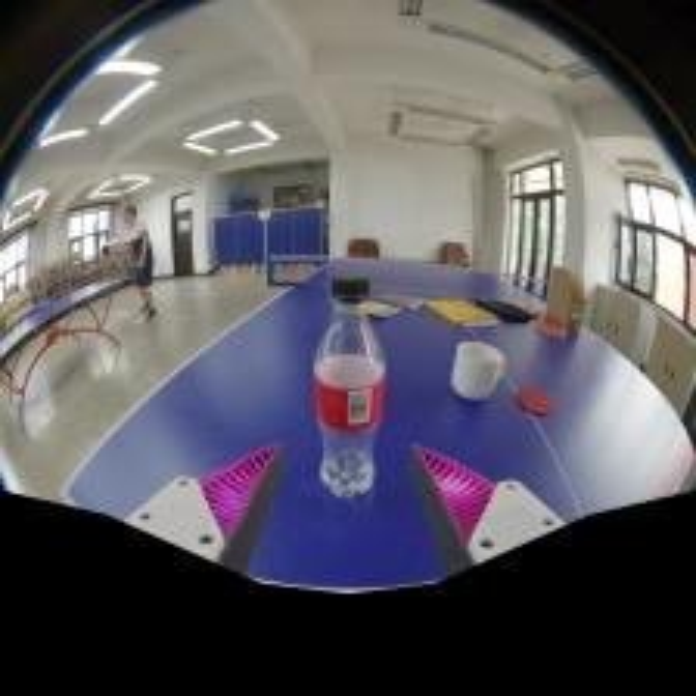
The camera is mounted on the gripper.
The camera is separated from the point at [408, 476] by 0.3 m.
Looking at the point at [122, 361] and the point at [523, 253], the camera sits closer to the point at [122, 361].
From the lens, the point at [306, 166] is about 7.2 m away.
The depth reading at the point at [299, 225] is 6.0 m.
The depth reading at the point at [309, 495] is 0.3 m.
